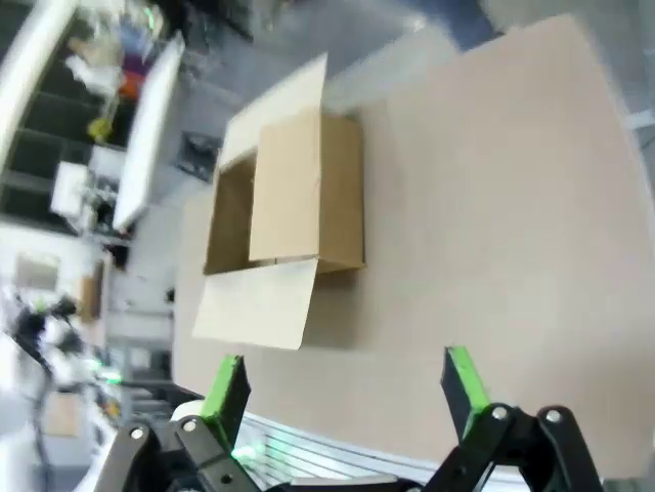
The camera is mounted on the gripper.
At what distance from the camera does the box at (x=287, y=205) appear in metres? Tell me briefly.
Answer: Approximately 0.550 meters.
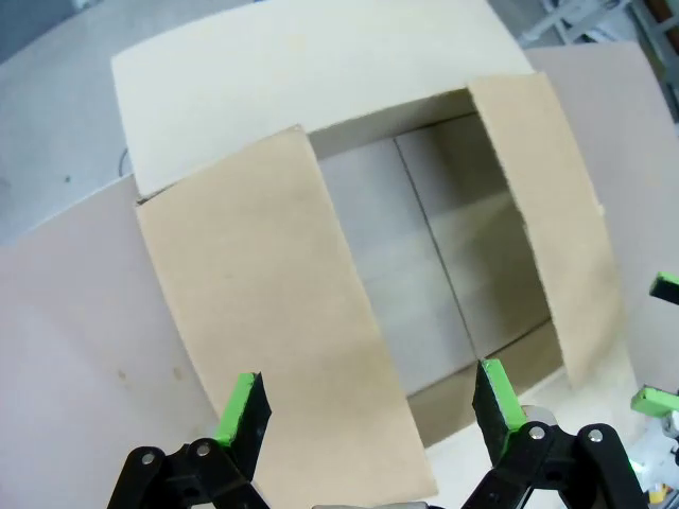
At what distance from the camera does the box at (x=275, y=296) appear in metres? Tell me briefly.
Answer: Approximately 0.216 meters.
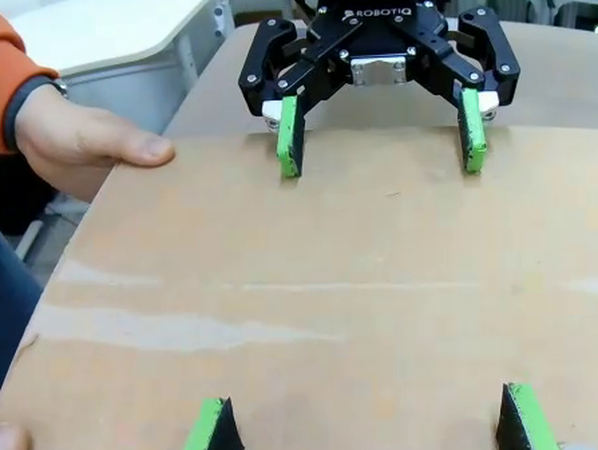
At what distance from the camera does the lid at (x=356, y=292) appear in metres? Tell me briefly.
Answer: Approximately 0.189 meters.
